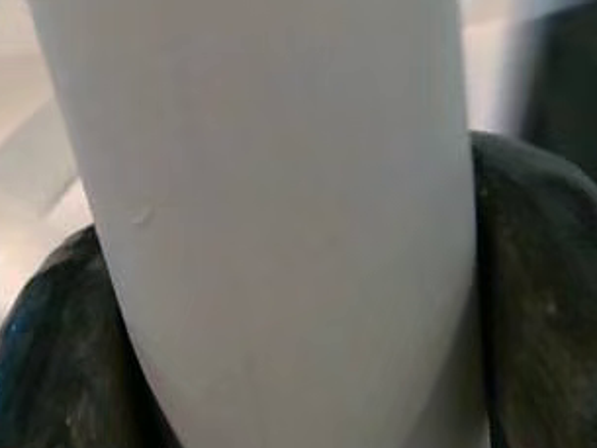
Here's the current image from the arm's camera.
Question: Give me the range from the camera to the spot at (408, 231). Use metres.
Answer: 0.065

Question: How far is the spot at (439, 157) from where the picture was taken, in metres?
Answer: 0.065

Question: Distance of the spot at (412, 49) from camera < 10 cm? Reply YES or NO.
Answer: YES

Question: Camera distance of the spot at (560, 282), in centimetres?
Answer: 6.6

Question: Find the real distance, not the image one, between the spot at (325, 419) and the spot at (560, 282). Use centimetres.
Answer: 2.2

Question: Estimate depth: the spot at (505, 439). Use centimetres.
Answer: 7.6

